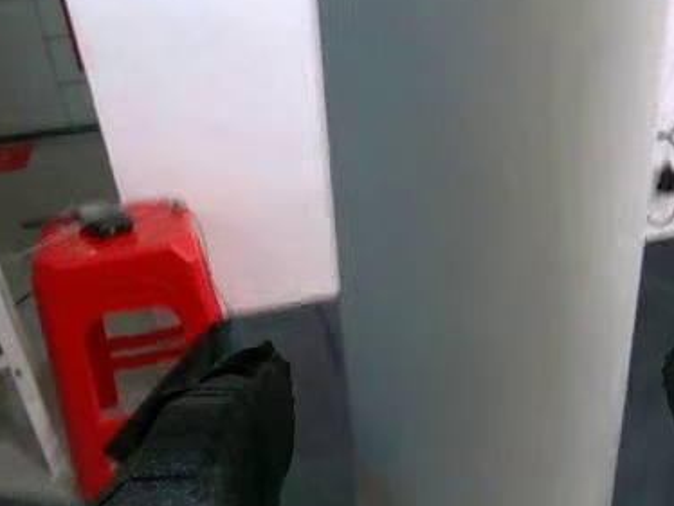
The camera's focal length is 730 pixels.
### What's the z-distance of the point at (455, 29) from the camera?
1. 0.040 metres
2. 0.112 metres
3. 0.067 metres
3.

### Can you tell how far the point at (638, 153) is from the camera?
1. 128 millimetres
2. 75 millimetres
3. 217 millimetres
2.

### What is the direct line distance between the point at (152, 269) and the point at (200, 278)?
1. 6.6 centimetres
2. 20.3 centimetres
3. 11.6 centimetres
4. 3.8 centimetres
1.

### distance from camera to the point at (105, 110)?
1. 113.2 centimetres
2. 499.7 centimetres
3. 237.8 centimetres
1.

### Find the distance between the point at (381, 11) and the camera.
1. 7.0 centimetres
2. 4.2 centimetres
1.

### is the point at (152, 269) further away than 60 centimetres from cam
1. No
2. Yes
2.

